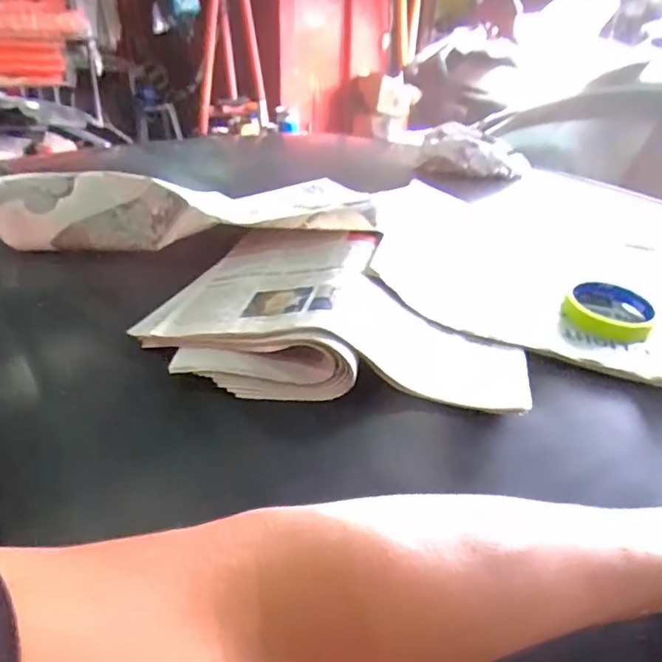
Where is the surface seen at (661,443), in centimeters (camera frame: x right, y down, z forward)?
(25.4, 8.6, 43.0)

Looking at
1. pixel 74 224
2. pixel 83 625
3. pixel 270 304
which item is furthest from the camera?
pixel 74 224

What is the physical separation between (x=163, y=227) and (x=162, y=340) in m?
0.196

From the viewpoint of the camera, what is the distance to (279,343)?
422mm

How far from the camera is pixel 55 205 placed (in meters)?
0.615

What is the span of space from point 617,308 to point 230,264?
15.37 inches

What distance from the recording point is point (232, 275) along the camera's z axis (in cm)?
52.8

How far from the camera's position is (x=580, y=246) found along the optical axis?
88.7 cm

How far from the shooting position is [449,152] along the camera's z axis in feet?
3.054

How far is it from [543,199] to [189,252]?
59.8 cm

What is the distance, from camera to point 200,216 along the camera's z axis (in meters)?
0.571

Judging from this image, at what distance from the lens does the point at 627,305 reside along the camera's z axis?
1.847 ft

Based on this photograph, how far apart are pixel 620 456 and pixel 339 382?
0.703 feet

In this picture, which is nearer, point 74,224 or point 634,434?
point 634,434

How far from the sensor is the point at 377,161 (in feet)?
3.997

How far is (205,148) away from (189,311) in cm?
94.2

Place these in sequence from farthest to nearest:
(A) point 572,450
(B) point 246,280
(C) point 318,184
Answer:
(C) point 318,184 → (B) point 246,280 → (A) point 572,450

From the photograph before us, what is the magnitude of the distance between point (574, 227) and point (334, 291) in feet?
1.950

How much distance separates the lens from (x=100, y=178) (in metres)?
0.661

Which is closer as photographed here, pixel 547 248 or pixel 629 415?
pixel 629 415

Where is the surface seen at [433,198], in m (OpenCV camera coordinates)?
(0.140, -0.181, 0.765)

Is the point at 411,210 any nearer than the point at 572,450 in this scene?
No

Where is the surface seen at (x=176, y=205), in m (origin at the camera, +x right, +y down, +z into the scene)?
(-0.165, -0.135, 0.600)
